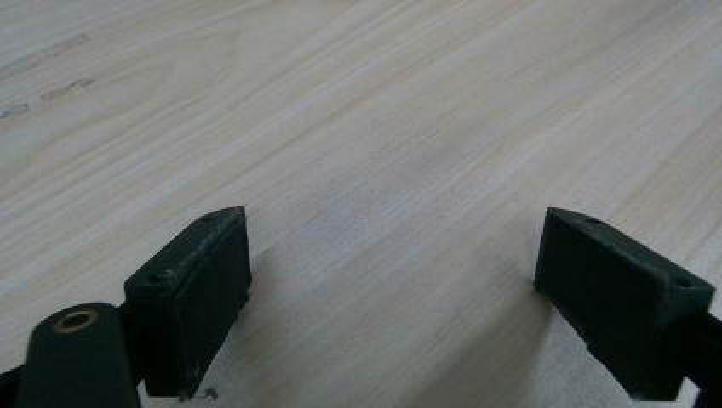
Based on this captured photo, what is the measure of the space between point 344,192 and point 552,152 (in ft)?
0.243

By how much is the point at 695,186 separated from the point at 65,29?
25.2 cm

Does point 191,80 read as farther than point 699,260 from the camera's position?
Yes

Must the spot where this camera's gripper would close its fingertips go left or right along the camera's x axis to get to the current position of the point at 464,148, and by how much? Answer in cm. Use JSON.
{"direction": "right", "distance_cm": 2.6}

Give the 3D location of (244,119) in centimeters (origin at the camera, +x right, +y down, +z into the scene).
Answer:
(-4.3, -3.1, 13.6)

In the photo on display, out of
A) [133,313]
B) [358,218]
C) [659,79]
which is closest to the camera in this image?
[133,313]

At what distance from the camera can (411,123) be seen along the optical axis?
134mm

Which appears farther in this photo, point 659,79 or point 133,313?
point 659,79

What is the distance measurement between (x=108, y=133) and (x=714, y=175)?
0.696ft

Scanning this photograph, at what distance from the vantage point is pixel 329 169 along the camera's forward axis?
0.126 metres

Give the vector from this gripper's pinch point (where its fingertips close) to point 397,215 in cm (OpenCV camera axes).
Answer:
(0.2, -0.4, 0.4)

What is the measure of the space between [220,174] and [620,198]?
0.436ft

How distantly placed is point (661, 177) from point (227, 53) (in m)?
0.168

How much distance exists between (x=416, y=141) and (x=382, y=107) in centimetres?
1.9

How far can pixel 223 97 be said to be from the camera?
140mm

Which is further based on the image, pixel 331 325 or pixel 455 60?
pixel 455 60

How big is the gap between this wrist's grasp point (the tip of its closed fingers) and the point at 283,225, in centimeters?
3.4

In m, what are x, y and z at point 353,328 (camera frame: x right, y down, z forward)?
(-0.002, 0.034, 0.102)

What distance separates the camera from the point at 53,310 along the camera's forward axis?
10.4 cm

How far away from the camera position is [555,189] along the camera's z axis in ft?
0.400

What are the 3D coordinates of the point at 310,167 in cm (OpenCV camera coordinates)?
(-1.7, -1.3, 12.6)

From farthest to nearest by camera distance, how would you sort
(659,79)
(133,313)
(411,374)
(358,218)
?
1. (659,79)
2. (358,218)
3. (411,374)
4. (133,313)

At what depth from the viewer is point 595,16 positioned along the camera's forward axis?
0.531 feet

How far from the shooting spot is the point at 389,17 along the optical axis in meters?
0.161

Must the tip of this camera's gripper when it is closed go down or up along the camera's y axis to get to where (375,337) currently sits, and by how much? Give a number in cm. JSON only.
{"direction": "down", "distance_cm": 2.9}

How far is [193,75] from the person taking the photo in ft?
0.479

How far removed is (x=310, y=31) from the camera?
0.158 metres
